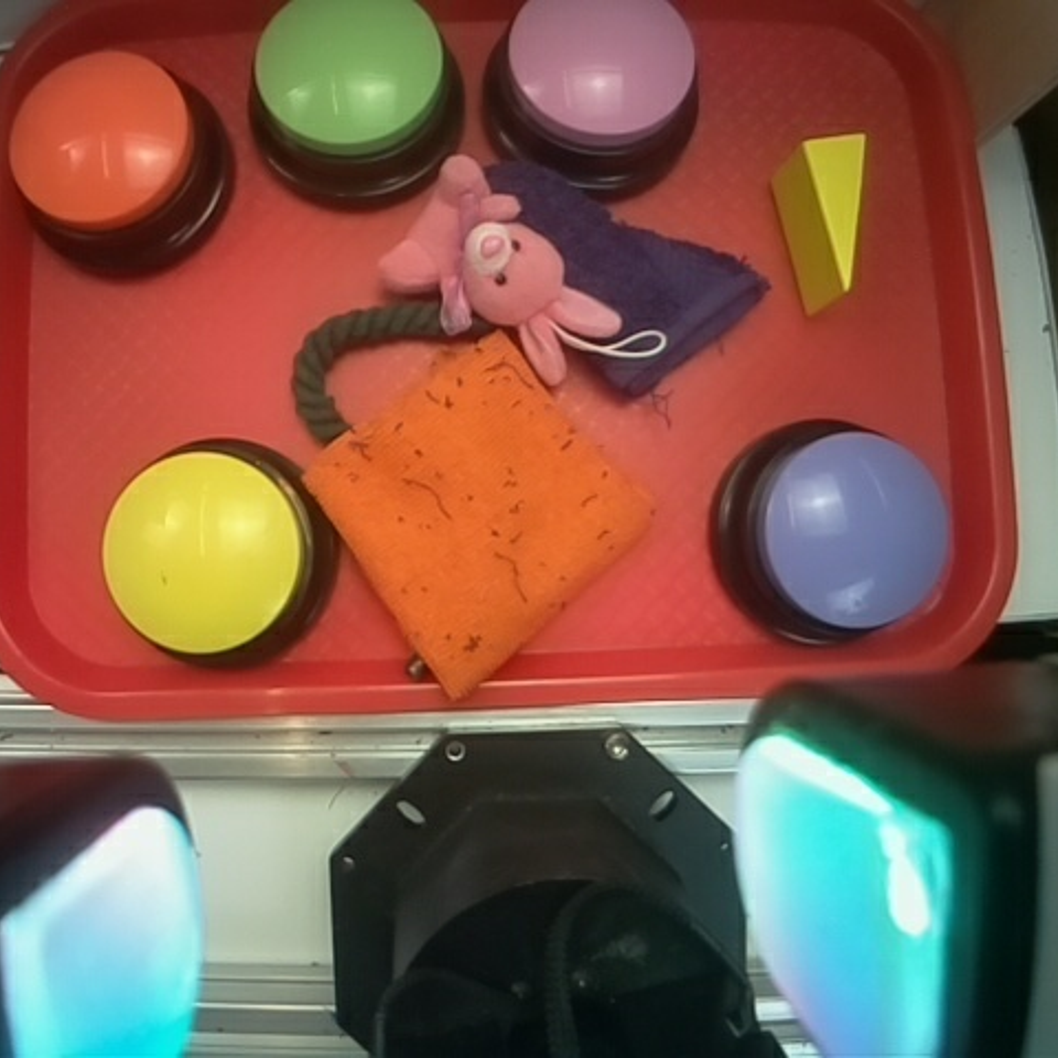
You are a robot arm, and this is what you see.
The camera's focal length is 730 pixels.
Quick question, how long is the narrow triangle (centimeters)? Digits only.

6.6

How far off is the dark purple cloth from whoever took this picture (centimeters)? Digits only.

27.2

Can you tell how far the narrow triangle is from the camera (centimeters)? Digits only.

26.5

